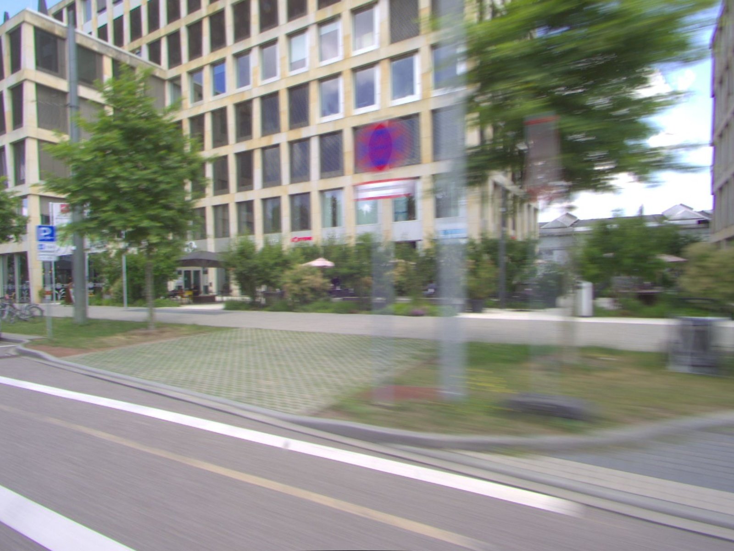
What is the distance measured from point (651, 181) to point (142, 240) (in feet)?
40.8

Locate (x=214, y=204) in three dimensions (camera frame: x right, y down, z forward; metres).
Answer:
(-12.50, -5.56, 36.56)

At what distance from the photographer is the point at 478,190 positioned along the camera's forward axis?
7838mm

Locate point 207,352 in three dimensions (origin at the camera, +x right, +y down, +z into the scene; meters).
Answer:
(-3.50, 1.62, 9.69)

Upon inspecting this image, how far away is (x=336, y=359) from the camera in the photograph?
28.7ft

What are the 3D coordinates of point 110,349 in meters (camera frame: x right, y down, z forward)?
(-5.99, 1.67, 10.31)

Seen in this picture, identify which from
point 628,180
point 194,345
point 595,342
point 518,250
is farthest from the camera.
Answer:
point 518,250

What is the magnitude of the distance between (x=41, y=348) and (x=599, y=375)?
1194 centimetres

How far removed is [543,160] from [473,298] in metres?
14.0

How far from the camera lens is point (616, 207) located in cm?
1515

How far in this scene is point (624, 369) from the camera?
24.7 feet

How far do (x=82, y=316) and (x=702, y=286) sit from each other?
2096cm

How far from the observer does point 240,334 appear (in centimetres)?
1266

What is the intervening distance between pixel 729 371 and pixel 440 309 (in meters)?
9.96

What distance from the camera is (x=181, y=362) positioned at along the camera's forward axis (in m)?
8.66

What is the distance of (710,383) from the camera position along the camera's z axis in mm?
6260

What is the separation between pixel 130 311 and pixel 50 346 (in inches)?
427

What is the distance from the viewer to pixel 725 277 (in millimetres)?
13695

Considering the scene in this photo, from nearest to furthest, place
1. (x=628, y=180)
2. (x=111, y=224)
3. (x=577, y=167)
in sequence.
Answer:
(x=577, y=167) < (x=628, y=180) < (x=111, y=224)

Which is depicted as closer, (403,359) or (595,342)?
(403,359)

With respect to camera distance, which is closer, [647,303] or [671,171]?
[671,171]

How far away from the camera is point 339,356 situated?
29.4 feet

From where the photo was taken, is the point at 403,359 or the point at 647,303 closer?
the point at 403,359
